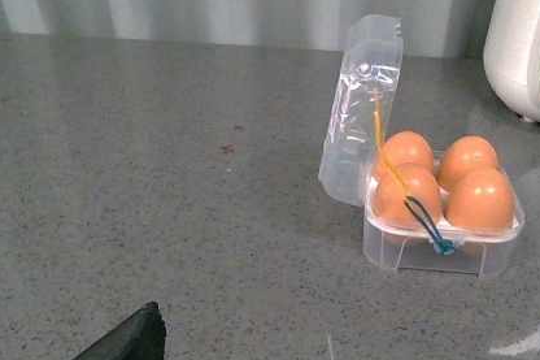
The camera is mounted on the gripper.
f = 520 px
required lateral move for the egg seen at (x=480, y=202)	right
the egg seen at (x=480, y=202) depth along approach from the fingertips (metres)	0.191
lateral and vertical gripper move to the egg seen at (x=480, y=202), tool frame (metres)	0.082 right / 0.078 down
